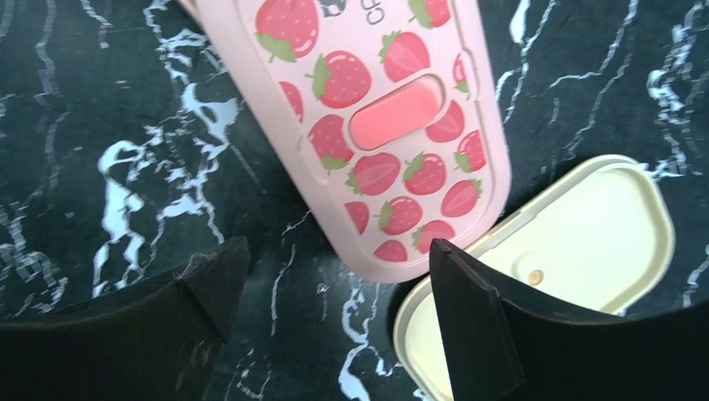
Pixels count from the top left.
Distance, pixel (205, 82) to pixel (580, 61), in cm? No need to be exact. about 21 centimetres
Which is the more faraway one, pixel (135, 323) or pixel (580, 61)? pixel (580, 61)
Depth to pixel (202, 364), please. Report lengths in cm. No need to be exact. about 10 centimetres
Pixel (348, 338) closer than 13 centimetres to the lens? nope
Depth difference? pixel (591, 296) vs. pixel (205, 82). Report lengths in cm. No need to be exact. about 5 centimetres
Estimate the camera's range to pixel (502, 294). Report lengths in cm. No need to be exact. about 9 centimetres
From pixel (348, 338), how far is pixel (202, 364), in cm? No need to be exact. about 12 centimetres
